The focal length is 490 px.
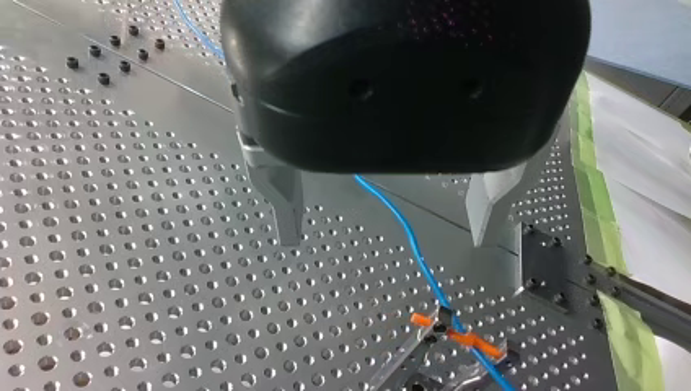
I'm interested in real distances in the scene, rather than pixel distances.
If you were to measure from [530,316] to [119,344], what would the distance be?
0.326 m

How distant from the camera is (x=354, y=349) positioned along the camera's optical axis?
1.126 feet

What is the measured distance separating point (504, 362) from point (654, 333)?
1.383ft

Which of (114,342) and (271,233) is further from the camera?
(271,233)

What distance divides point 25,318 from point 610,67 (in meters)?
1.149

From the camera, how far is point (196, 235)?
0.360m

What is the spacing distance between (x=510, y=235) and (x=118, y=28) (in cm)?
44.9

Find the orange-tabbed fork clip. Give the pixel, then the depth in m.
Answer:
[455,336], 0.168 m

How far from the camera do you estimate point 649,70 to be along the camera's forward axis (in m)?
1.020

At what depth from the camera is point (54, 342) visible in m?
0.273

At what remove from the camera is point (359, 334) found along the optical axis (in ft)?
1.158

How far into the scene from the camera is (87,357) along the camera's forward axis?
27.4cm

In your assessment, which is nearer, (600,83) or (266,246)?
(266,246)

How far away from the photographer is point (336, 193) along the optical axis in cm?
45.2

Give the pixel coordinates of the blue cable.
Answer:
[424, 272]

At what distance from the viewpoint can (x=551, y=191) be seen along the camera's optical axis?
60.6 cm

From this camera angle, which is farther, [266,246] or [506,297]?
[506,297]

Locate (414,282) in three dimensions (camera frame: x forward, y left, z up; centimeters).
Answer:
(40.9, -5.3, -5.9)

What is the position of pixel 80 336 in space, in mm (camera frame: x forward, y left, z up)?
(281, 153, -71)
